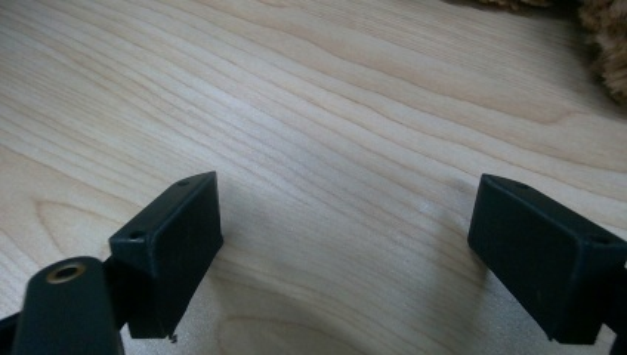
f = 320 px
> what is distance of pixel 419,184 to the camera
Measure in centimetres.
I'd estimate 11.6 centimeters.
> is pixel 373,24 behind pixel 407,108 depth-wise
Yes
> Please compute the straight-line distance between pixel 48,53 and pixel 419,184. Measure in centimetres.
About 17.1 centimeters apart.
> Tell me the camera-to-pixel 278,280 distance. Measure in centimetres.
I'd say 10.2 centimeters.
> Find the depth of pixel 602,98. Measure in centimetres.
The camera is 13.1 centimeters from pixel 602,98.
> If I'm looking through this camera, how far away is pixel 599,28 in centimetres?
13.3 centimeters or so.
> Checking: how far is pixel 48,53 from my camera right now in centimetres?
Estimated at 14.4 centimeters.
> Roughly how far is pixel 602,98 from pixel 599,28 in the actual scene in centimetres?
Approximately 2.9 centimeters.
